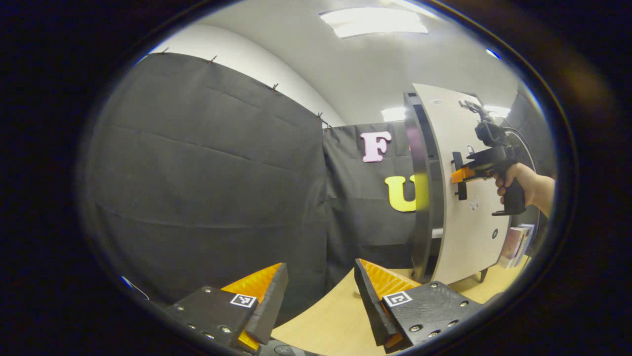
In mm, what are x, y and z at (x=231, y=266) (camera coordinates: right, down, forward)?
(-392, 464, 562)

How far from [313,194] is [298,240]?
15.73 inches

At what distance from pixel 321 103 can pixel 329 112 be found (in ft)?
1.022

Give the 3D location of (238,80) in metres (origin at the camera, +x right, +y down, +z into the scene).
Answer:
(-0.492, -0.716, 0.734)

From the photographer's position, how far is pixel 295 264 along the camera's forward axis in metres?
0.875

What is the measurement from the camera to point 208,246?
19.94 inches

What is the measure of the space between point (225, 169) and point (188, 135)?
0.262 m

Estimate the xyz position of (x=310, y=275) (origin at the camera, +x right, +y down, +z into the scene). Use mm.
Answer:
(-30, 787, 949)

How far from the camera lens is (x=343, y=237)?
3.592 feet

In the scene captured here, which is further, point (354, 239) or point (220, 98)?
point (354, 239)

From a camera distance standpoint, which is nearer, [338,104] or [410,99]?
[410,99]

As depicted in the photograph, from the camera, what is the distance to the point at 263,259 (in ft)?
2.348

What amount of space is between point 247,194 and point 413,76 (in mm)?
2920

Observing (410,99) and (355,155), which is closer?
(410,99)

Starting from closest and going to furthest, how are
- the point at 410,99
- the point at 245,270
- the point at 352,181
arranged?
the point at 410,99 → the point at 245,270 → the point at 352,181

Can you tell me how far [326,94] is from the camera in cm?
255.9

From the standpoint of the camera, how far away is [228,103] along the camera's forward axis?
0.686 metres

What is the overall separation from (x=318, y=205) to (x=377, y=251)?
59.6cm

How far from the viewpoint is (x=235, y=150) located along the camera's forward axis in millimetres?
717

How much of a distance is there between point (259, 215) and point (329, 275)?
2.683 ft

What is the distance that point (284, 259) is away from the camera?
0.827 meters

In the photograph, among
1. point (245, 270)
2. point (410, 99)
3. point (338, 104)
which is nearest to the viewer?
point (410, 99)

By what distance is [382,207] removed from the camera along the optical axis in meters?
1.075
